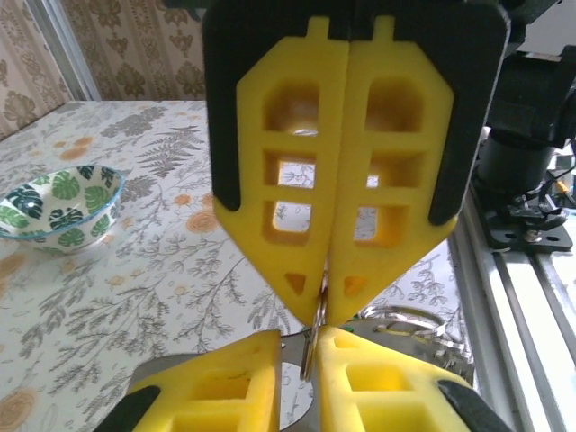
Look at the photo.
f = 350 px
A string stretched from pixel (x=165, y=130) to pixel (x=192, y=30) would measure 21.8 centimeters.
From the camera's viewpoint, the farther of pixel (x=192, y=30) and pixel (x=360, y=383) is pixel (x=192, y=30).
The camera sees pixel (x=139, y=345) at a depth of 27.6 centimeters.
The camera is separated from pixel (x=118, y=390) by 24.9 centimeters.
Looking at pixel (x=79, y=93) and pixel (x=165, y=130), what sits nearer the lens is pixel (x=165, y=130).
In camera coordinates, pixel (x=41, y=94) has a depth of 68.7 centimeters.
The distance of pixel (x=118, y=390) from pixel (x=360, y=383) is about 24.2 centimeters.
